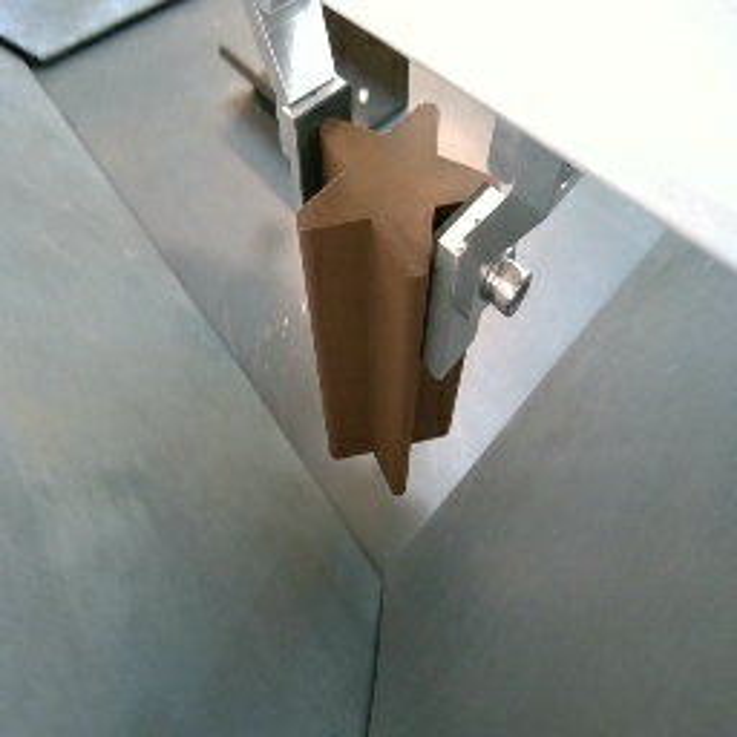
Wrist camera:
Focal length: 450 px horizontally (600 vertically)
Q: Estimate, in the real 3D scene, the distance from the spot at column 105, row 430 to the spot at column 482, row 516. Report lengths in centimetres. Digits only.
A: 15.5
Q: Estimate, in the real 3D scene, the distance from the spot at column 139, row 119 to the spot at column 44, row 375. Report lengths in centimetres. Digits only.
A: 29.2
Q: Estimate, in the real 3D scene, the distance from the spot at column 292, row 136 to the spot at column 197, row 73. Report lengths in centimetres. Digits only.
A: 36.0
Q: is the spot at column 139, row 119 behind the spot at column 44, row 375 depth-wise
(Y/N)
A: Y.
